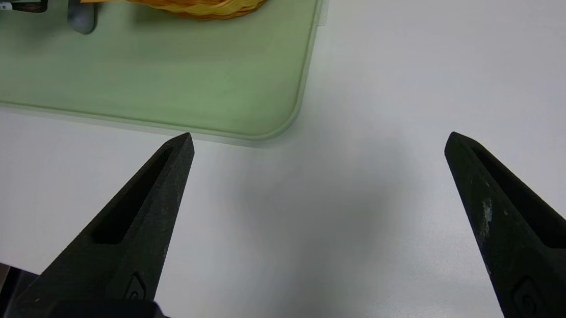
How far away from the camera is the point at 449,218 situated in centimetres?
21.7

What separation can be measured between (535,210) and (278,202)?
0.606 feet

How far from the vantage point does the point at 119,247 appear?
7.2 centimetres

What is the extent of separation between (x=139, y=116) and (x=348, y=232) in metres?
0.21

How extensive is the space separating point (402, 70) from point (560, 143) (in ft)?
0.38

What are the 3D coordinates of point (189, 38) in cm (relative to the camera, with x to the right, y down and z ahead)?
(-8.6, -11.1, 30.6)

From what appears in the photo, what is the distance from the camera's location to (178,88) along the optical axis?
11.66 inches

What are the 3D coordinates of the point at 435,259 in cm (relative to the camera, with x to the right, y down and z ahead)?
(10.0, 6.6, 21.3)

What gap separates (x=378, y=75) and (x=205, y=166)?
0.508ft

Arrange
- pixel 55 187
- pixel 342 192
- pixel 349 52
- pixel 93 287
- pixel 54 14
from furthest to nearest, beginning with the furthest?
1. pixel 54 14
2. pixel 55 187
3. pixel 349 52
4. pixel 342 192
5. pixel 93 287

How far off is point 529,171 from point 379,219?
10.2 cm

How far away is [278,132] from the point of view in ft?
0.85

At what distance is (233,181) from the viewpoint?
0.26m

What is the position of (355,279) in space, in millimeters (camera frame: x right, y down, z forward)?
(49, 81, 223)

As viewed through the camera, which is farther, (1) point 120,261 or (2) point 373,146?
(2) point 373,146

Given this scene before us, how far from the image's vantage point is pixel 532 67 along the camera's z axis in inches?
8.86

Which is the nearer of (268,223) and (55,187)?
(268,223)

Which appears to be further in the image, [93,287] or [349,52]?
[349,52]

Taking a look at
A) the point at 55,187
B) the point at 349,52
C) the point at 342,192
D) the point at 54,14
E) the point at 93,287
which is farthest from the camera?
the point at 54,14

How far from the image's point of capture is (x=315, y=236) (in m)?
0.24

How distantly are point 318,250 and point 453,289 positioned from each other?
8.9 cm

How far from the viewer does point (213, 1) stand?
249 mm

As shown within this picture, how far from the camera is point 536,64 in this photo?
0.23 metres
